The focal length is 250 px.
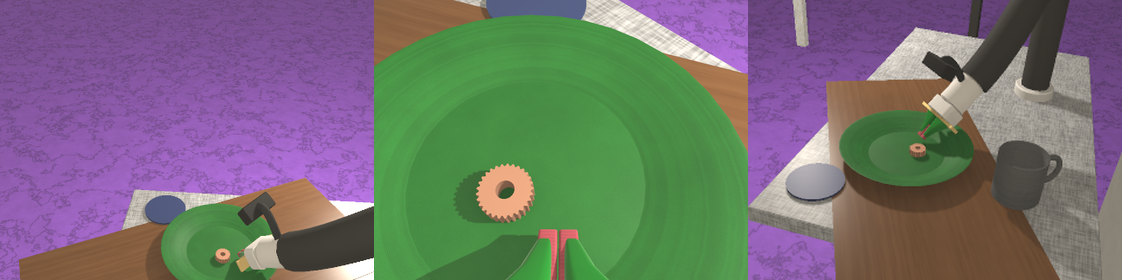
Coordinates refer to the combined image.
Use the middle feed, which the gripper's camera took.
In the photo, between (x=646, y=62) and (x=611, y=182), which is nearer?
(x=611, y=182)

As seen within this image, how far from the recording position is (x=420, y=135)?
0.154 metres

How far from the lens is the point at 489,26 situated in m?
0.184

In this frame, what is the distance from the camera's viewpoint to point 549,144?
15.4 cm

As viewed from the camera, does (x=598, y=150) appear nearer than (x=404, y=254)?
No

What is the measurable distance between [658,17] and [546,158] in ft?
4.318

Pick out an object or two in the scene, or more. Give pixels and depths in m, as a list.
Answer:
- gear (500, 183): 0.131 m
- coaster (537, 8): 0.224 m
- plate (577, 142): 0.155 m

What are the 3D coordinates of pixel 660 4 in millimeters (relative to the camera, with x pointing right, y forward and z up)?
(507, 1268, 691)

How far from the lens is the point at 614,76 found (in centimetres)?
17.4

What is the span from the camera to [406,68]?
6.47 inches

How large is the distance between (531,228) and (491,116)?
3.04 inches

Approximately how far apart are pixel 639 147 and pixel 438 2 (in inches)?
8.81

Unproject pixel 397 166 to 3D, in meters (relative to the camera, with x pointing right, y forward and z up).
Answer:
(-0.094, 0.142, -0.015)

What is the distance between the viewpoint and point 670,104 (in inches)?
6.21

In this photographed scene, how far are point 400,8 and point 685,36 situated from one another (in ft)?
4.006

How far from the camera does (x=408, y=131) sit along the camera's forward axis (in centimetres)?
15.3

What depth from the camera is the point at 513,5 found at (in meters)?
0.225

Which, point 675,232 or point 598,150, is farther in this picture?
point 598,150
